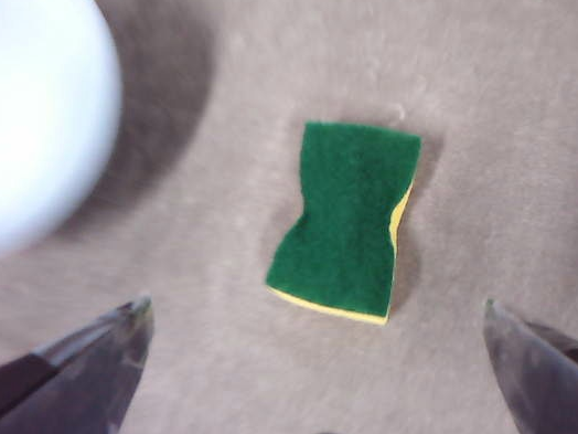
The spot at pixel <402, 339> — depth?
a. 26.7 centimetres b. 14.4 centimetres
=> a.
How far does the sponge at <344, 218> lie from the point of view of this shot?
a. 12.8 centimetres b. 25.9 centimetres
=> b.
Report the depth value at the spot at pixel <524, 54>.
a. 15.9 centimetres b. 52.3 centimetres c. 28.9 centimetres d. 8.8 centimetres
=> c.
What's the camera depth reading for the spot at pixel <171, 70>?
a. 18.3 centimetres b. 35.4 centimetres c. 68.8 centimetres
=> b.
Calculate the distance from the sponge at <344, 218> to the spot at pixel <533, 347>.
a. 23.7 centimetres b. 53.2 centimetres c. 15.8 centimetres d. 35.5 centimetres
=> c.
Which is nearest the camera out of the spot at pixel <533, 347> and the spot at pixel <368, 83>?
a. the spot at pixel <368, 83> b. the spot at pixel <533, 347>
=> b.
